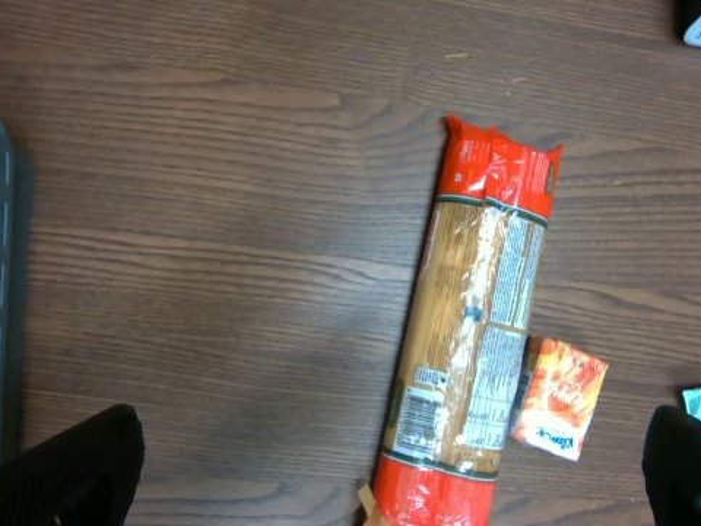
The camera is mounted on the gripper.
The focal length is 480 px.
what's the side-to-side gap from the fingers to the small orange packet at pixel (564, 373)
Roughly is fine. Roughly 12 cm right.
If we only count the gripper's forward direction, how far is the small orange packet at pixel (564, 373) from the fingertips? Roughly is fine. That'd be 20 cm.
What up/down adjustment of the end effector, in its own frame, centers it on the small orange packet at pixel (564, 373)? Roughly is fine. Go 14 cm down.
